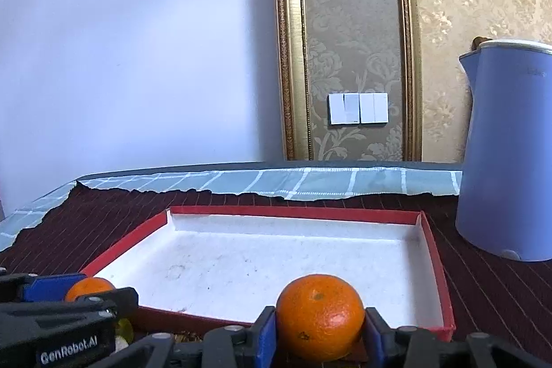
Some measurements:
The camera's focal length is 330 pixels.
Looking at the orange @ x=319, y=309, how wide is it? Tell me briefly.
I'd estimate 3.5 cm.
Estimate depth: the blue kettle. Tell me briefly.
Looks like 29.5 cm.
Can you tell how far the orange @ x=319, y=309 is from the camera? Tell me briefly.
It's roughly 12.7 cm from the lens.
